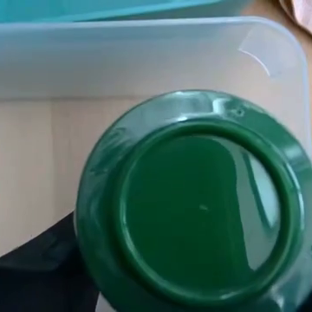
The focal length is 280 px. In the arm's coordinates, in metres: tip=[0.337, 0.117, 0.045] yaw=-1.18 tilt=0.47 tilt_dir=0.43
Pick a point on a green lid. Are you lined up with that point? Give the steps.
Green lid: at (199, 195)
Spot straight below the gripper: (170, 203)
Gap right in the picture ≈ 0.002 m
Gap up in the picture ≈ 0.006 m
Picture right, in the arm's axes = (cos(yaw), sin(yaw)) = (cos(-1.18), sin(-1.18)) = (0.381, -0.925)
Picture up, in the arm's axes = (-sin(yaw), cos(yaw)) = (0.925, 0.381)
Move = gap right · picture right + gap up · picture up = 0.002 · (0.381, -0.925) + 0.006 · (0.925, 0.381) = (0.006, 0.000) m
New position = tip + move = (0.337, 0.117) + (0.006, 0.000) = (0.343, 0.117) m
Distance to move = √(0.006² + 0.000²) = 0.006 m
Lined up (within 0.02 m)? 0.006 < 0.02, so yes
